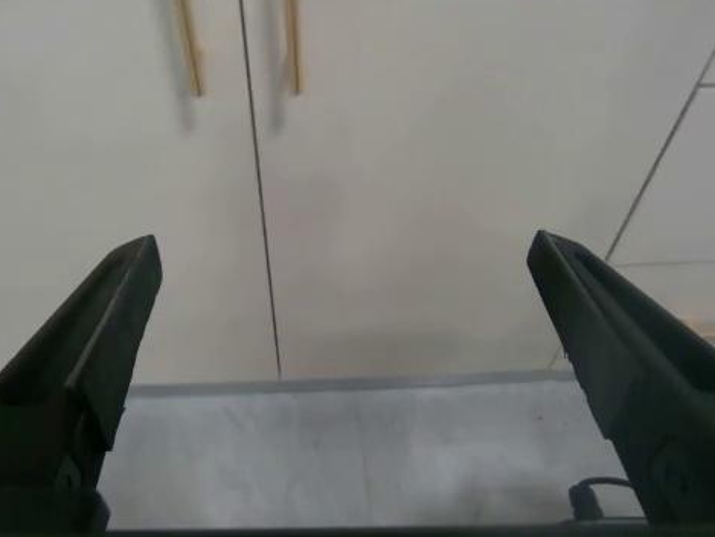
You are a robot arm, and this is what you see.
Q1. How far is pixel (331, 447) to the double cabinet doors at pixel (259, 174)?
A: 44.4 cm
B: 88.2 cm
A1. A

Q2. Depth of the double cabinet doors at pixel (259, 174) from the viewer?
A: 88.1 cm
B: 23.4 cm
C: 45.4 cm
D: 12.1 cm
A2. C

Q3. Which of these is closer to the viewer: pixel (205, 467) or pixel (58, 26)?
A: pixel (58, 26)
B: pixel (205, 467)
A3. A

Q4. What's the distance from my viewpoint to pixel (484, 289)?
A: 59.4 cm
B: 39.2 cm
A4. A

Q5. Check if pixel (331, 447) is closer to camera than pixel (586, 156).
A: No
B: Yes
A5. A

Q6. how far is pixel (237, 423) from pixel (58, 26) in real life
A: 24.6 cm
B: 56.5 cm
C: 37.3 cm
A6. B

